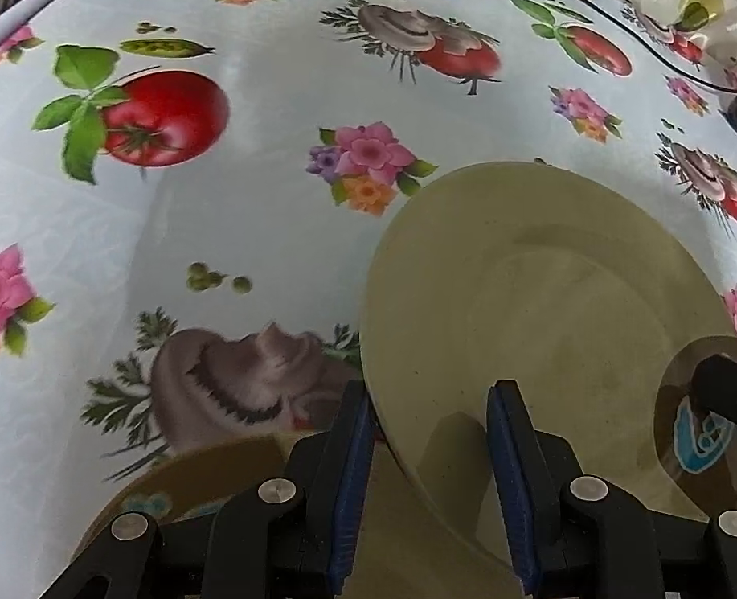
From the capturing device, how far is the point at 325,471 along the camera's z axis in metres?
0.09

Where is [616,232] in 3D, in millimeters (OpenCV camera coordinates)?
(95, -25, 171)

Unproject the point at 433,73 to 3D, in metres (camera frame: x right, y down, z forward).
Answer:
(0.036, -0.133, 0.268)

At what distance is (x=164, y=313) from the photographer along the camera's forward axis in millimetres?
172

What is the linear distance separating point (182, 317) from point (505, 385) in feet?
0.39

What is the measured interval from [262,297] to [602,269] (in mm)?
127

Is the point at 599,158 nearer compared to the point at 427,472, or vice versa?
the point at 427,472

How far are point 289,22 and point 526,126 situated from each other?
15.7 centimetres

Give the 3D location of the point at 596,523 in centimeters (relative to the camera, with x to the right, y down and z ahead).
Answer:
(3.5, 3.6, 6.6)

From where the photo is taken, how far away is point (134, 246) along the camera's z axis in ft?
0.59

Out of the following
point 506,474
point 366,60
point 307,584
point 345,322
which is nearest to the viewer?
point 307,584

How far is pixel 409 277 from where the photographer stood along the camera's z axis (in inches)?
5.36

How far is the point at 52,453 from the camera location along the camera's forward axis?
14.0 centimetres

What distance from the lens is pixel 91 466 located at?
0.14 metres

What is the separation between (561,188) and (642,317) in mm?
57

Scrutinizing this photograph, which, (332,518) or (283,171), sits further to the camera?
(283,171)

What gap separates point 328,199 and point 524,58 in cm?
20.1

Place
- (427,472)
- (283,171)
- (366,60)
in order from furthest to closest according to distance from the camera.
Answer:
1. (366,60)
2. (283,171)
3. (427,472)

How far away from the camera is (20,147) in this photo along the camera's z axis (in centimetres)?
18.5

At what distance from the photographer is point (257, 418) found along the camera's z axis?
164 mm

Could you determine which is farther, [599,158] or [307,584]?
[599,158]

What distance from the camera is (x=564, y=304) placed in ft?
0.52

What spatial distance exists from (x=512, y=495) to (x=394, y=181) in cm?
16.6
